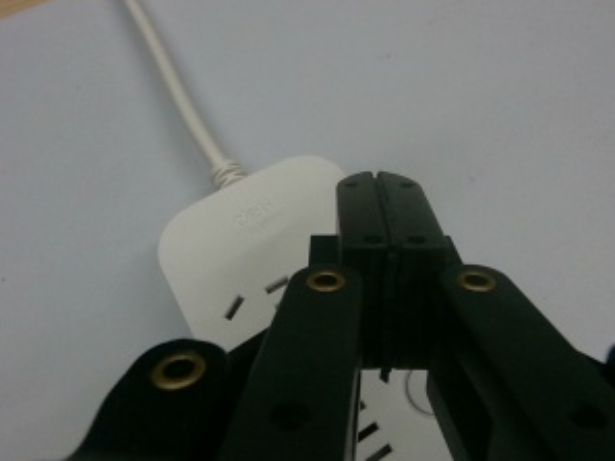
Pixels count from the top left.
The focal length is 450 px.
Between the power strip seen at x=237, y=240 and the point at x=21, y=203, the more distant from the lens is the point at x=21, y=203.
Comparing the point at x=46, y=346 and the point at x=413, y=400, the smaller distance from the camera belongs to the point at x=413, y=400.
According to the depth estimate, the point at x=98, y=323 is 168 mm from the camera.
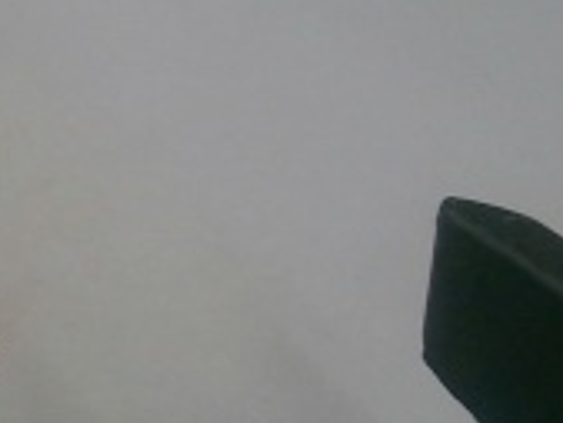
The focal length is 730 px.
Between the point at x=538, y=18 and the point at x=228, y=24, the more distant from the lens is the point at x=538, y=18.
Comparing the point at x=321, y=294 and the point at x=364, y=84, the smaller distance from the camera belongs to the point at x=321, y=294.
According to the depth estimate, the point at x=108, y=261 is 205 mm from the camera.
